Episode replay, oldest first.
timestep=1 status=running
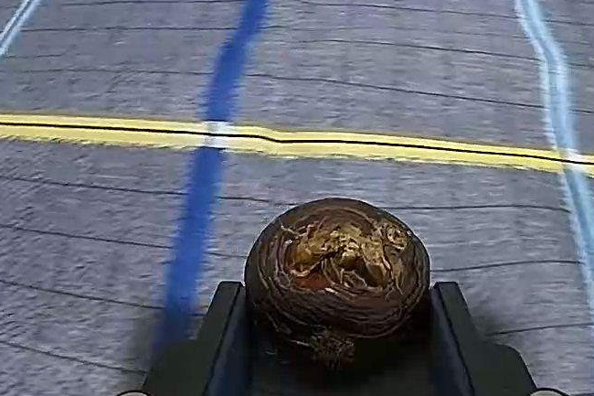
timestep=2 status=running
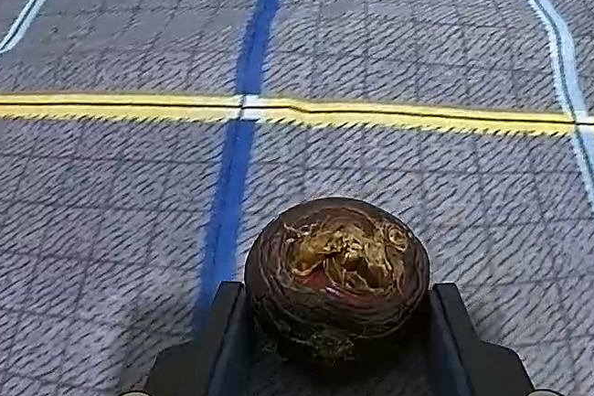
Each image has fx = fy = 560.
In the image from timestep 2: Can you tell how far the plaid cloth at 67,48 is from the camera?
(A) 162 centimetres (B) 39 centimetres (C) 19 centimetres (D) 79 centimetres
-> (C) 19 centimetres
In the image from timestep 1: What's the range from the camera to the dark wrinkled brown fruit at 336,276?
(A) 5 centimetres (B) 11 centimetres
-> (B) 11 centimetres
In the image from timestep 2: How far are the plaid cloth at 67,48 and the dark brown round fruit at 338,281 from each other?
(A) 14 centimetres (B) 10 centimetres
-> (A) 14 centimetres
